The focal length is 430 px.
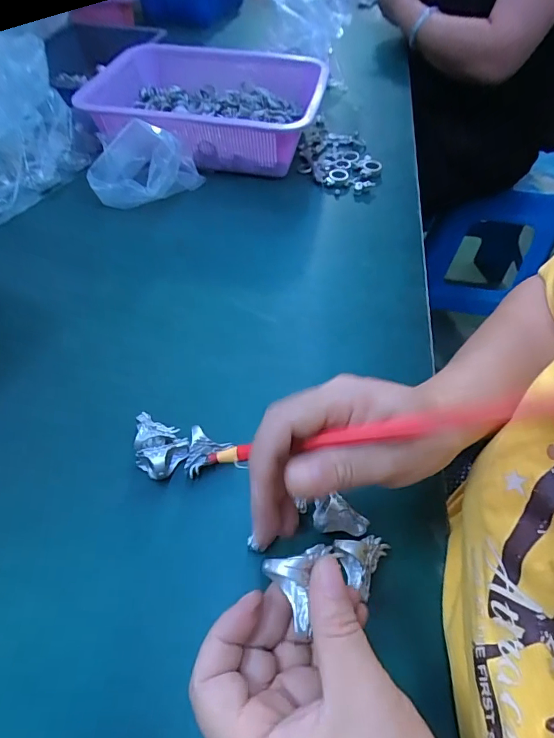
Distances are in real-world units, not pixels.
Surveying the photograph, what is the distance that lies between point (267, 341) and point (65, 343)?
0.187 meters

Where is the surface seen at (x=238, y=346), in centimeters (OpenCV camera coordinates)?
(-3.6, -2.1, 39.9)

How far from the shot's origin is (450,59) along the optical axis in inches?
23.82

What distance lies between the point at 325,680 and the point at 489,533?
0.103 meters

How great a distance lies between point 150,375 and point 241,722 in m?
0.270

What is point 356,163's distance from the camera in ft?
1.814

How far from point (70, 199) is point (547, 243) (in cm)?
102.7

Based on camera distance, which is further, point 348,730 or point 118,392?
point 118,392

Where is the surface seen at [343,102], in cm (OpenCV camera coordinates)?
(9.9, -39.5, 62.9)

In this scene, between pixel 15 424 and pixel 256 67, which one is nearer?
pixel 15 424

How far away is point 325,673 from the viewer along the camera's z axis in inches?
6.38

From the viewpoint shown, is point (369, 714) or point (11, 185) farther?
point (11, 185)

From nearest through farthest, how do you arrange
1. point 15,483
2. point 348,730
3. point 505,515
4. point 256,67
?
point 348,730 → point 505,515 → point 15,483 → point 256,67

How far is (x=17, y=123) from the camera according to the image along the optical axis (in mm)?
538

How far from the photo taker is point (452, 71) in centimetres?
61.5

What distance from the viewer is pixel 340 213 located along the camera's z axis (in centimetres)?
51.5

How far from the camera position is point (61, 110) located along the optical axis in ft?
1.841

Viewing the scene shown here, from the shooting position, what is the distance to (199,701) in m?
0.166

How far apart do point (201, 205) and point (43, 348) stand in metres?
0.265

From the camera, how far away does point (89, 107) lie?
0.542m

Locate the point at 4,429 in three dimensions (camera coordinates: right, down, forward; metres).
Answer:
(-0.220, 0.049, 0.342)

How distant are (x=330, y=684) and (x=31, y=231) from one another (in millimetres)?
551

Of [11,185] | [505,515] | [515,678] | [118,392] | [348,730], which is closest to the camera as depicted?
[348,730]
